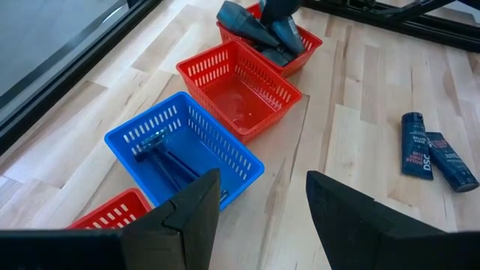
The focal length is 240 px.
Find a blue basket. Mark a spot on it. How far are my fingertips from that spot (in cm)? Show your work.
Where the fingertips would meet: pixel (264, 179), depth ≈ 11.0 cm
Blue basket: pixel (188, 142), depth ≈ 34.7 cm
Forward = object depth - fingertip depth = 34.7 - 11.0 = 23.7 cm
Right of the fingertips ≈ -8.6 cm
Down from the fingertips ≈ -1.1 cm
Straight-line distance = √(forward² + right² + down²) = √(23.7² + (-8.6)² + (-1.1)²) = 25.2 cm
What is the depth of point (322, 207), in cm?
8.9
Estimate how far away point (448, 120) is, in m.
0.430
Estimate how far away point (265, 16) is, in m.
0.393
